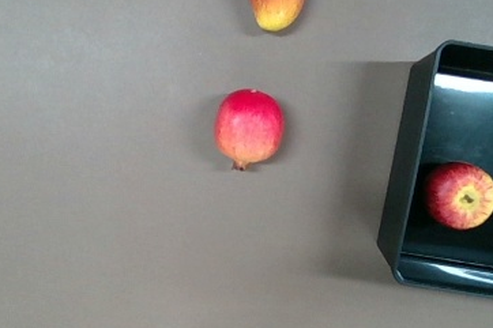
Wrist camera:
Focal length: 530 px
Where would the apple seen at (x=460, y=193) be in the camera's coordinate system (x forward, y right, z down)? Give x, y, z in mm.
[543, 241, 19]
